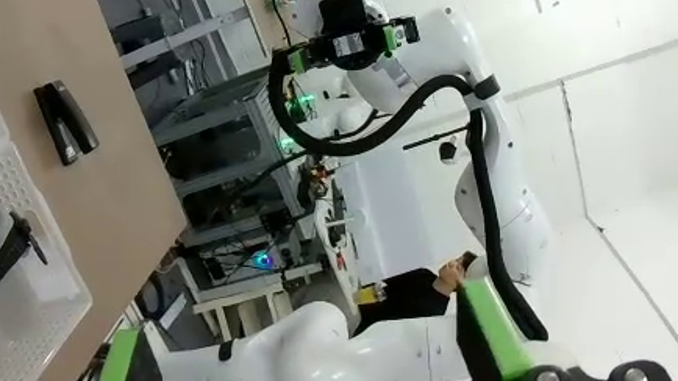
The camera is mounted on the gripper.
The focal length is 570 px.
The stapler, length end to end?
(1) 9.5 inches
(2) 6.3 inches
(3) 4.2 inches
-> 3
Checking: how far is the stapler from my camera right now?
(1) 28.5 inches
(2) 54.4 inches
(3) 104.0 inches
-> 1
